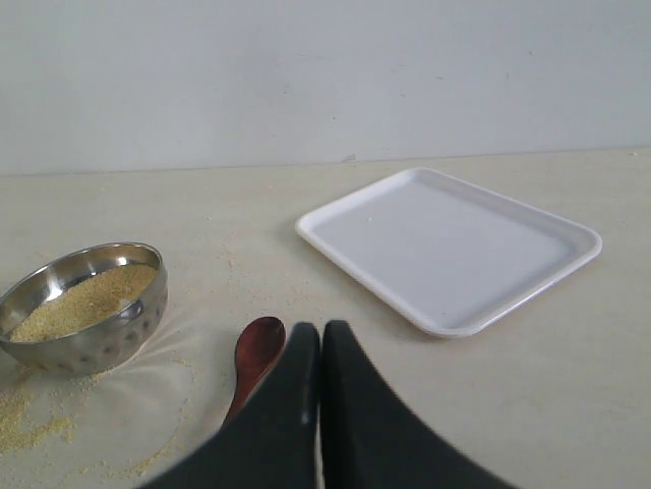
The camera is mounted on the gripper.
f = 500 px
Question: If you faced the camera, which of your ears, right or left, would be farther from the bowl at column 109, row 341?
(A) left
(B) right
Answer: A

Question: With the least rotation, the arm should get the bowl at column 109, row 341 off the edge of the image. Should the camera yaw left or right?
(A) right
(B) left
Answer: A

